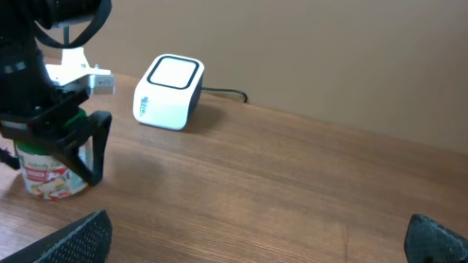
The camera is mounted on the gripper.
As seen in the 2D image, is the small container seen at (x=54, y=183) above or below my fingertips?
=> above
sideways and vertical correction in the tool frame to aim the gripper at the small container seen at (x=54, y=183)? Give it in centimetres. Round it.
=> 21 centimetres to the left; 12 centimetres down
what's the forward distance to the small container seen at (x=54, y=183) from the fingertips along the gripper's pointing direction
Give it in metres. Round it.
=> ~0.18 metres
